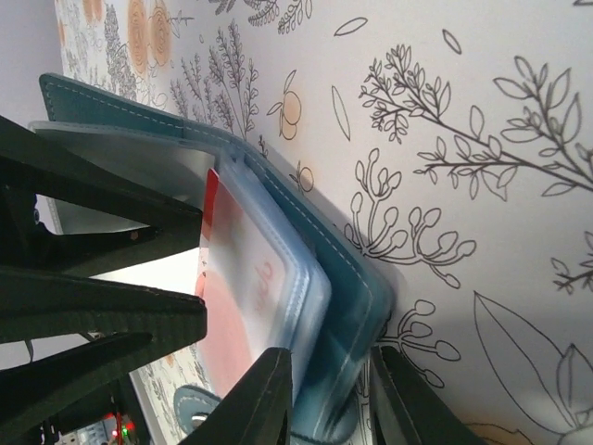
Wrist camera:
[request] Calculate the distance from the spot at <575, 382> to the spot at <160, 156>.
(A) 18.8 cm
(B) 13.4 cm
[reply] B
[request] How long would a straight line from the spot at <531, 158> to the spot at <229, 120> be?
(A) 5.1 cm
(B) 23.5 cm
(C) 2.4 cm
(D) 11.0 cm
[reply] D
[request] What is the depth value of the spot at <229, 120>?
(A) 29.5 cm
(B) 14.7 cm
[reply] B
